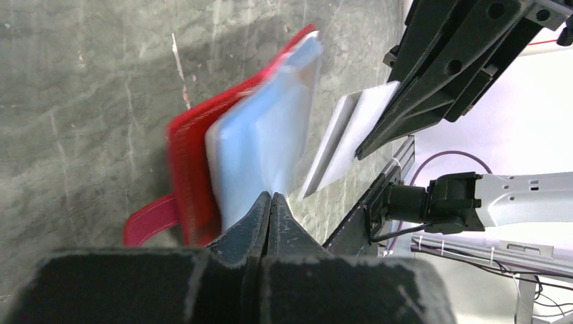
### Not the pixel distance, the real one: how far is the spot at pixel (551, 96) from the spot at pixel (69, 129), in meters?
Roughly 0.755m.

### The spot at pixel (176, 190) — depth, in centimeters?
That's 15.9cm.

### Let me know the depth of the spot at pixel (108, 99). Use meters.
Its depth is about 0.131m.

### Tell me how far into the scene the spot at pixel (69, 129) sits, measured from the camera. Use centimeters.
Maybe 11.9cm.

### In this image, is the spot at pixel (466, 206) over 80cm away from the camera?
no

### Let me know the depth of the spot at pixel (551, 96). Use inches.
Roughly 22.0in.

